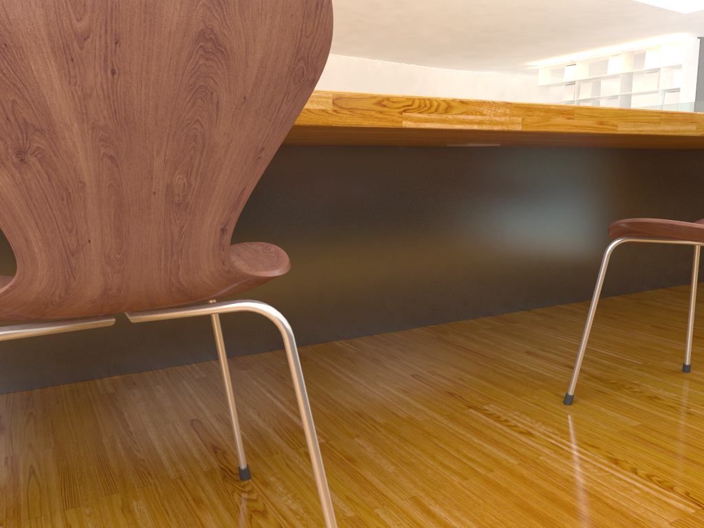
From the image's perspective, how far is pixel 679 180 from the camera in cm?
243

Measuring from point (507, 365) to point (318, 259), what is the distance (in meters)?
0.58

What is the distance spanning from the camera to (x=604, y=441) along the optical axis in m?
1.12

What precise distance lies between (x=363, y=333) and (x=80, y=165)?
4.47 feet

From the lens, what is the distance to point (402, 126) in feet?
3.04

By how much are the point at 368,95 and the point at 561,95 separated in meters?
13.8

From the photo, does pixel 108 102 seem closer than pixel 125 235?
Yes

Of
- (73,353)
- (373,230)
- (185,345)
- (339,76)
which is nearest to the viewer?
(73,353)

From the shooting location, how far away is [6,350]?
1358 mm

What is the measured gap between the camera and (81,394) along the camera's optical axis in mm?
1364

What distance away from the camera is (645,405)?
1.28 meters

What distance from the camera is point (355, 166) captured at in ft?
5.64

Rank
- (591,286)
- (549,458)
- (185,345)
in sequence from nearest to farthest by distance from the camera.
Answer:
(549,458) → (185,345) → (591,286)

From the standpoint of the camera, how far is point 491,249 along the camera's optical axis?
2004mm

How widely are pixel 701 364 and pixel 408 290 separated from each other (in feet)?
2.62

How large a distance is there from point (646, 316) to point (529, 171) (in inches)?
24.4

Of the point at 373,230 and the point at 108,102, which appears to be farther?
the point at 373,230

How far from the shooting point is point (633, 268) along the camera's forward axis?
237 centimetres

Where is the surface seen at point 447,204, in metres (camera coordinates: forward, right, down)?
(1.89, 0.30, -0.18)

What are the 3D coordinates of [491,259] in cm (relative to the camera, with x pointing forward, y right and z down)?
(201, 46, -1)

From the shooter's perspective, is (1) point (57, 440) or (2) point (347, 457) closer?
(2) point (347, 457)

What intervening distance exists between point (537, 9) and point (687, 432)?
7.74 m

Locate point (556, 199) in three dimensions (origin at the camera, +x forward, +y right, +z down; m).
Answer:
(2.11, 0.71, -0.23)
